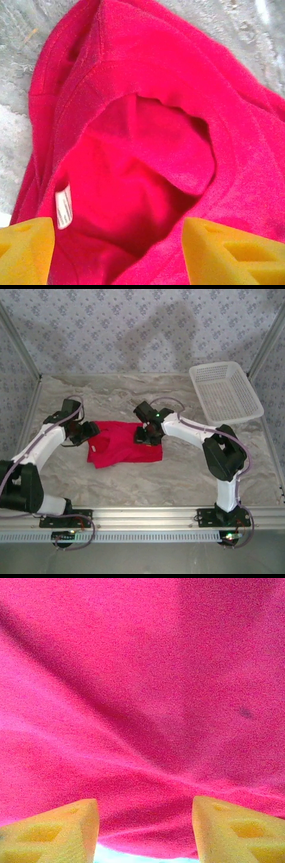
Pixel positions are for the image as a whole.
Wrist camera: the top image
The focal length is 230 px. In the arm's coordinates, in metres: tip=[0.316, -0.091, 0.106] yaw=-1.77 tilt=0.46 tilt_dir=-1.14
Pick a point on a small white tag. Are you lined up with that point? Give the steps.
Small white tag: at (63, 209)
Spot straight below the gripper: (77, 175)
Error right in the image ≈ -0.012 m
Error up in the image ≈ -0.018 m
Image right, in the arm's axes = (cos(yaw), sin(yaw)) = (cos(-1.77), sin(-1.77)) = (-0.198, -0.980)
Image up, in the arm's axes = (-sin(yaw), cos(yaw)) = (0.980, -0.198)
Move = error right * image right + error up * image up = -0.012 * (-0.198, -0.980) + (-0.018) * (0.980, -0.198) = (-0.015, 0.015) m
New position = tip + move = (0.316, -0.091) + (-0.015, 0.015) = (0.301, -0.076) m
Distance to move = sqrt((-0.015)^2 + 0.015^2) = 0.021 m
Lined up (within 0.02 m)? 0.021 >= 0.02, so no
